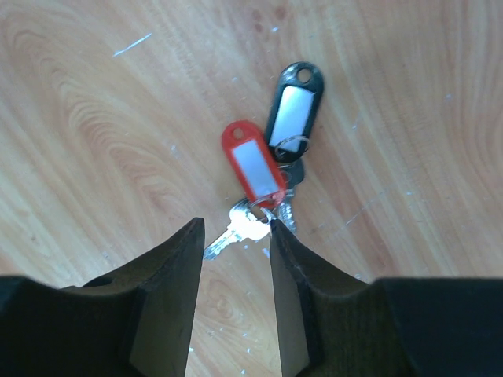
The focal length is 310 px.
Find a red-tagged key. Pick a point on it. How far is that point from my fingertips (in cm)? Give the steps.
Where the fingertips would meet: pixel (235, 226), depth ≈ 14.9 cm
Red-tagged key: pixel (255, 168), depth ≈ 15.6 cm
Forward = object depth - fingertip depth = 15.6 - 14.9 = 0.7 cm
Right of the fingertips ≈ 1.0 cm
Down from the fingertips ≈ -2.9 cm
Distance = sqrt(forward^2 + right^2 + down^2) = sqrt(0.7^2 + 1.0^2 + (-2.9)^2) = 3.1 cm
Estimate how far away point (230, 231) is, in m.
0.18
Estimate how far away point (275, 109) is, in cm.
14.8
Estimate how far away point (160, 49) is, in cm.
14.7
